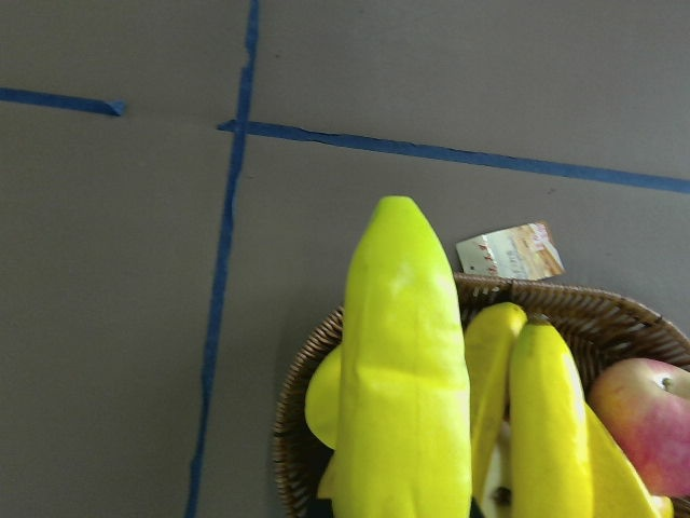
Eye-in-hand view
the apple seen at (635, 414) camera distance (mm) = 303
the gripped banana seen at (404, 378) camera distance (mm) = 112
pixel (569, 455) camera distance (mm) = 266
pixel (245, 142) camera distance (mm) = 382
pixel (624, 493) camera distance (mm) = 281
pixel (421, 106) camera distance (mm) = 386
